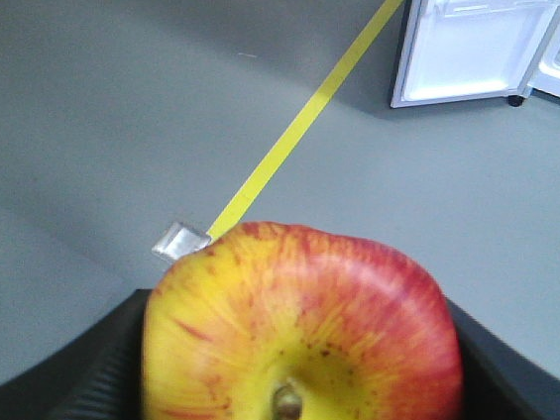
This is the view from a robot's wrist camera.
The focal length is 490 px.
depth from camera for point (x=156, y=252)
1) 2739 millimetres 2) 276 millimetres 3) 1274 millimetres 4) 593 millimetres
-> 3
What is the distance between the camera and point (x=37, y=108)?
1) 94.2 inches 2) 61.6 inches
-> 2
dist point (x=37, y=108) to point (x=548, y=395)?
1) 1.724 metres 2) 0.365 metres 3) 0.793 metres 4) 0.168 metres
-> 1
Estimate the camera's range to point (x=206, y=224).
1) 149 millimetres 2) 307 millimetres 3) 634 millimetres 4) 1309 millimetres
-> 4
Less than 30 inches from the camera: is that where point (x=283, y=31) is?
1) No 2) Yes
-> 1
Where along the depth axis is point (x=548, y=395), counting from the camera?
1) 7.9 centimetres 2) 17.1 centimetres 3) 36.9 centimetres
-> 1
